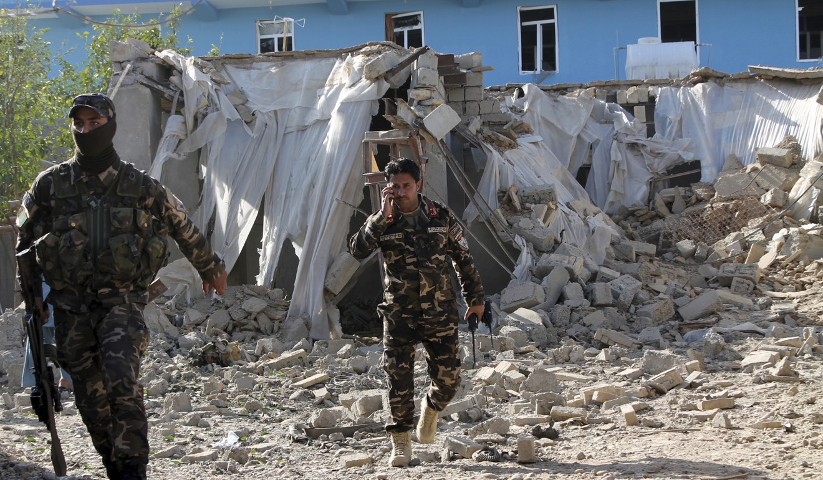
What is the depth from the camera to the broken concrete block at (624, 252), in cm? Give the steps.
Edge pixels: (614, 252), (635, 252)
Physical size across the line of sight ≈ 30.6 cm
Apparent size = 635 - 614 = 21 px
Focal length ≈ 860 px
Distance = focal length × physical size / apparent size = 860 × 30.6 / 21 = 1253.1 cm
